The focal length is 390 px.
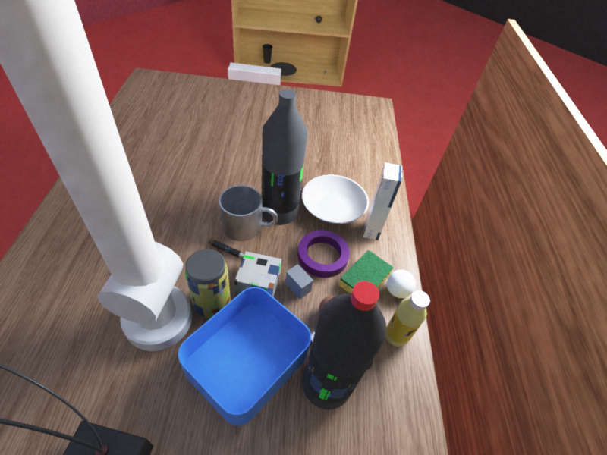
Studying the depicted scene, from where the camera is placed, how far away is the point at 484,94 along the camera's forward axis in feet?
3.912

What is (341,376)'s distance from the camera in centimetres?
52.3

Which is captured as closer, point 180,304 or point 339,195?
point 180,304

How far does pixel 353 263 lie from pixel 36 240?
0.672 metres

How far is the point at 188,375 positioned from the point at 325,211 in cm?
47.7

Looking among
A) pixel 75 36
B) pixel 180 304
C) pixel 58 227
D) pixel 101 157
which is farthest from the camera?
pixel 58 227

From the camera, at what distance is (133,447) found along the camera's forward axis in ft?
1.767

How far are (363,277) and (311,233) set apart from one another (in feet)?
0.500

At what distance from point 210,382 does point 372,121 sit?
34.95 inches

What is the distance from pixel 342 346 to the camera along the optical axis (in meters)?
0.467

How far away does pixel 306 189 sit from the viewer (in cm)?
93.3

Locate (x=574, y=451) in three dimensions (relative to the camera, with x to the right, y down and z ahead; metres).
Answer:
(0.488, 0.403, 0.693)

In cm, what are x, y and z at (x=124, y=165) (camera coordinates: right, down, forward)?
(-19.8, -6.8, 42.6)

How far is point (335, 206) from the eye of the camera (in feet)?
3.101

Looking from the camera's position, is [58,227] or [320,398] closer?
[320,398]

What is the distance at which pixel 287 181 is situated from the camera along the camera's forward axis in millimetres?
792

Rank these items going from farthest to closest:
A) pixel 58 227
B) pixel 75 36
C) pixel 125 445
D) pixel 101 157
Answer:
pixel 58 227 > pixel 125 445 > pixel 101 157 > pixel 75 36

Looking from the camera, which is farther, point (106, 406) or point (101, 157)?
point (106, 406)

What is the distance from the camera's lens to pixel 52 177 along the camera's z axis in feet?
5.760

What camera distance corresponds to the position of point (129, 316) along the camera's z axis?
1.983 ft

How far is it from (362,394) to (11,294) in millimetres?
672

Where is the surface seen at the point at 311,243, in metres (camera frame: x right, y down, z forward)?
(0.018, 0.036, 0.861)

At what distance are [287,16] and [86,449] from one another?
7.937ft
